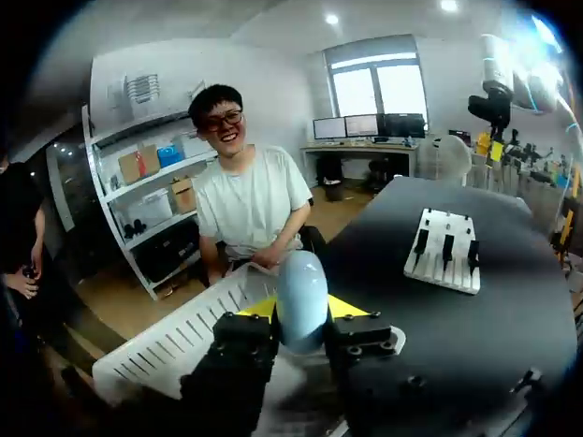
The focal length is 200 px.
What's the depth of pixel 229,213 in this frame? Tell me briefly.
Answer: 64 centimeters, roughly.
How far is the case at pixel 301,297 located from pixel 313,110? Tell me briefly.
Answer: Looks like 354 centimeters.
Of the two, the case at pixel 301,297 and pixel 315,94, which one is farther back? Tell me briefly.
Answer: Pixel 315,94 is the more distant one.
Give the range difference of pixel 396,124 relative to pixel 187,218. Tell me briefly.
Answer: I'd say 32 centimeters.
Check if pixel 436,327 is closer to camera than pixel 313,110.
Answer: yep
How far away from the viewer does pixel 332,224 sit? Tell me briefly.
Answer: It's 203 centimeters away.
How far is pixel 332,224 away from pixel 229,213? Tell me briefly.
Answer: approx 153 centimeters
Give the 3D distance separating pixel 436,327 and pixel 315,94. Tell me briefly.
Answer: roughly 363 centimeters
